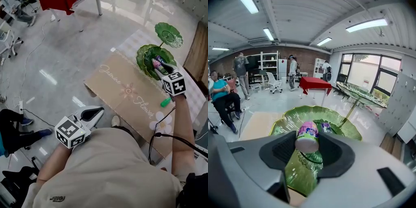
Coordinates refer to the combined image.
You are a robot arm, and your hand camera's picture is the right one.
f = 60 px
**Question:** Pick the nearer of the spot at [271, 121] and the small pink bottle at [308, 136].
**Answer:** The small pink bottle at [308, 136].

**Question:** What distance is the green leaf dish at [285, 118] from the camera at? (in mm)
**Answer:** Around 136 millimetres.

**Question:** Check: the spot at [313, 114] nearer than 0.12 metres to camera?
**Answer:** No.

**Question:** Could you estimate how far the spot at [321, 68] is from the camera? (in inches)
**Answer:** Around 174.9 inches.

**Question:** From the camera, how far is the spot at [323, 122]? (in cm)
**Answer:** Around 16.1 centimetres.

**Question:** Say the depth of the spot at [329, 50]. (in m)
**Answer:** Around 3.793 metres.

